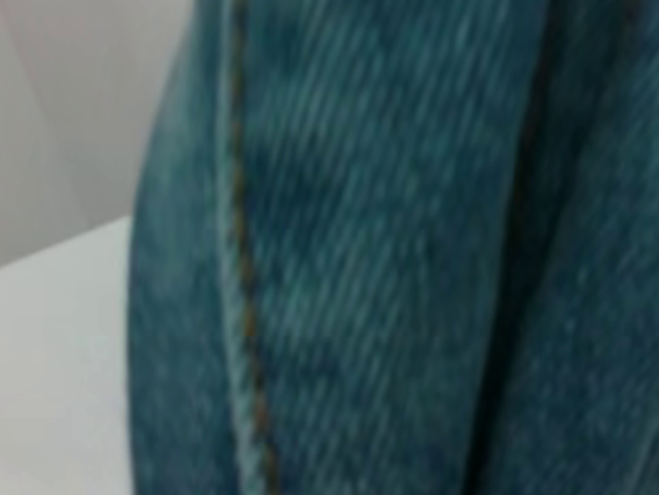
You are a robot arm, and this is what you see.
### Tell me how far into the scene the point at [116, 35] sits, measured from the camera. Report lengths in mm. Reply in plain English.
The camera sees the point at [116, 35] at a depth of 779 millimeters.

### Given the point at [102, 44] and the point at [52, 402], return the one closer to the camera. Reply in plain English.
Looking at the point at [102, 44] and the point at [52, 402], what sits nearer the lens is the point at [52, 402].

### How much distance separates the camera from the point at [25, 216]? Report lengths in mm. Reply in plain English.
The camera is separated from the point at [25, 216] by 887 millimeters.

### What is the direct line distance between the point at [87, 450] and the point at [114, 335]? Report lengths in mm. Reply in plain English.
The distance separating the point at [87, 450] and the point at [114, 335] is roughly 93 millimeters.

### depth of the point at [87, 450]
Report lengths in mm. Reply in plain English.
From the viewpoint of this photo, the point at [87, 450] is 412 millimeters away.

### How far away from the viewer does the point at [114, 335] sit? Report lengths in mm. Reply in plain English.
The photo places the point at [114, 335] at a depth of 496 millimeters.

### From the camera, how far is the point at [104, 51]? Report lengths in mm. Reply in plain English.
Relative to the camera, the point at [104, 51] sits at a depth of 793 millimeters.

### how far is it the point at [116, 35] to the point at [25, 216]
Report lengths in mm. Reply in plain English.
The actual distance between the point at [116, 35] and the point at [25, 216] is close to 196 millimeters.

